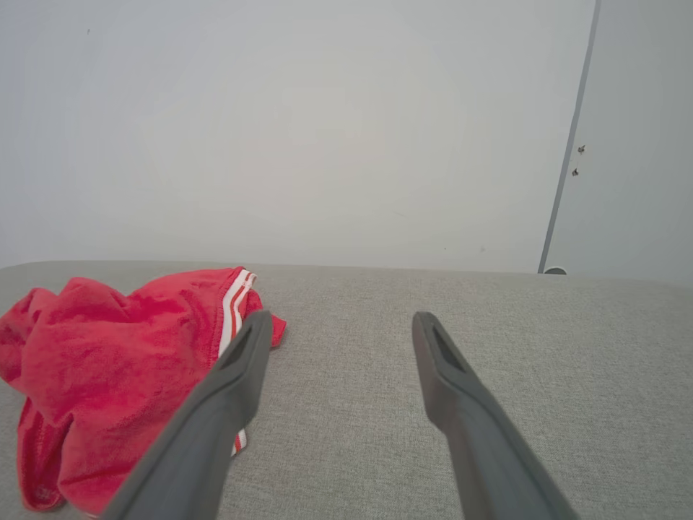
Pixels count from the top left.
45 centimetres — is the point at [501, 237] closer than that to the camera?

No.

8 centimetres — is the point at [105, 385] closer than that to the camera?

No.

30 centimetres — is the point at [550, 189] closer than that to the camera?

No.

9 centimetres — is the point at [230, 498] closer than that to the camera?

No.

